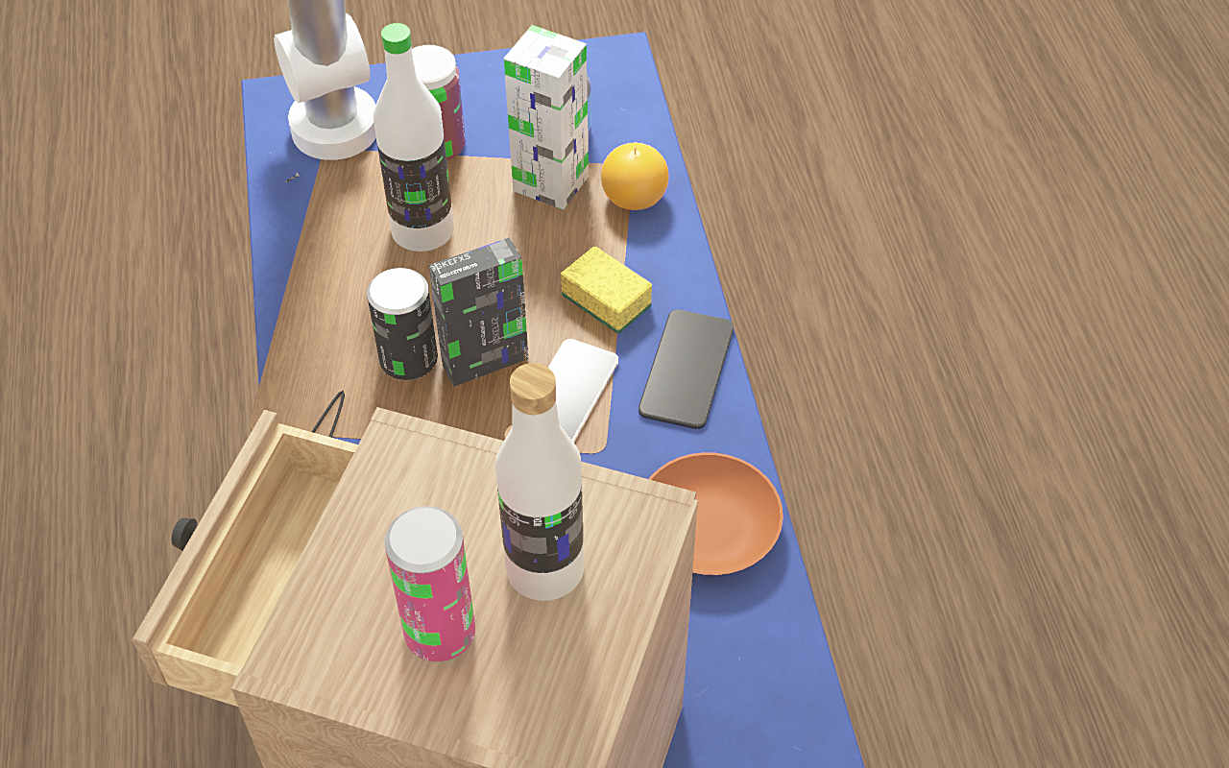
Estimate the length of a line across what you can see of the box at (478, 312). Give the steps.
Real size ≈ 9.9 cm
Endpoints: (435, 318), (524, 306)
Apparent size = √((524 − 435)² + (318 − 306)²) = 90 px
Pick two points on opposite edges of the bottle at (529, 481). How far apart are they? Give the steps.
Real size ≈ 5.8 cm
Endpoints: (498, 483), (581, 480)
Apparent size = √((581 − 498)² + (483 − 480)²) = 83 px
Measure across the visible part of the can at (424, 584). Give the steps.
Real size ≈ 5.1 cm
Endpoints: (394, 591), (468, 576)
Apparent size = √((468 − 394)² + (591 − 576)²) = 76 px
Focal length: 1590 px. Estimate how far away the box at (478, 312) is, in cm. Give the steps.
Depth = focal length × real size / apparent size = 1590 × 9.9 / 90 = 174.9 cm
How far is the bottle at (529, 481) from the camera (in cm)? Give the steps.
Depth = focal length × real size / apparent size = 1590 × 5.8 / 83 = 111.1 cm
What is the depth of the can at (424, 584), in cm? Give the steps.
Depth = focal length × real size / apparent size = 1590 × 5.1 / 76 = 106.7 cm
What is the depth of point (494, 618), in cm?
118.7
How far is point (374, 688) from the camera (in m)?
1.151
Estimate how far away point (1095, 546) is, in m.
2.544
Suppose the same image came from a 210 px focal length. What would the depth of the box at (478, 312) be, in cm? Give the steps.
Depth = focal length × real size / apparent size = 210 × 9.9 / 90 = 23.1 cm
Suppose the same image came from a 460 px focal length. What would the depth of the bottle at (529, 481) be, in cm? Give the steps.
Depth = focal length × real size / apparent size = 460 × 5.8 / 83 = 32.1 cm
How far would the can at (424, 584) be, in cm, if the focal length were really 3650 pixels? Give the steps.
Depth = focal length × real size / apparent size = 3650 × 5.1 / 76 = 244.9 cm
